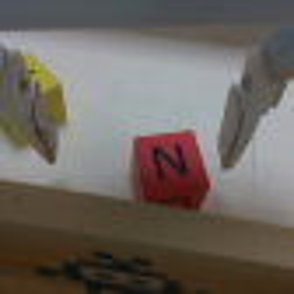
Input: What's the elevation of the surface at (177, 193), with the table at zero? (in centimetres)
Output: 3.1 cm
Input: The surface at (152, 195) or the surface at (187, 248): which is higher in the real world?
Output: the surface at (187, 248)
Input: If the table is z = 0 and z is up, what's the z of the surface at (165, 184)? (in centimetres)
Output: 3.3 cm
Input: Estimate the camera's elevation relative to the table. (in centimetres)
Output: 19.8 cm
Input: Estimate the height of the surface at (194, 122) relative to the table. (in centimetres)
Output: 0.0 cm
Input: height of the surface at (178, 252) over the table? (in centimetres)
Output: 6.3 cm
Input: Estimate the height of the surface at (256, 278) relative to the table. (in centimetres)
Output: 4.8 cm
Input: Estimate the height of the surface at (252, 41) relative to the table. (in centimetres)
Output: 0.0 cm
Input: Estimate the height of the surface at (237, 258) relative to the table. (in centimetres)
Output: 6.6 cm
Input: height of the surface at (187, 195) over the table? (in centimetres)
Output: 2.8 cm
